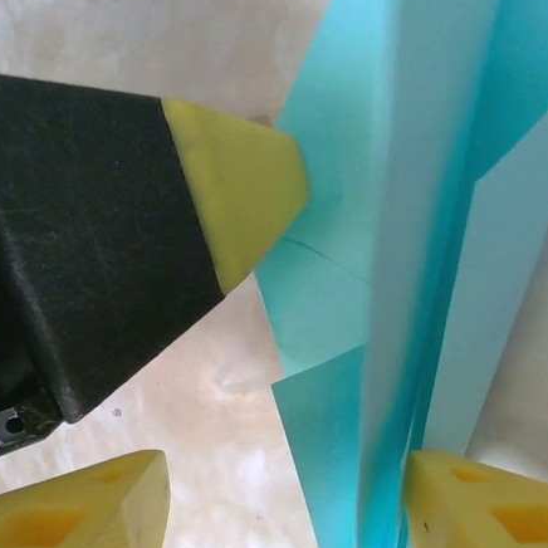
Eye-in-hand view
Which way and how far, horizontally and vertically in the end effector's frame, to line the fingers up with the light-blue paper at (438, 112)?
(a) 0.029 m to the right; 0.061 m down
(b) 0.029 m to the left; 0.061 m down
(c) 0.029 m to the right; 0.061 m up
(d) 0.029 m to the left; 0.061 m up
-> (c)
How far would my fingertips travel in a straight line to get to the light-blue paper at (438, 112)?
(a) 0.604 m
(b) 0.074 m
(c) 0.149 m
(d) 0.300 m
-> (b)
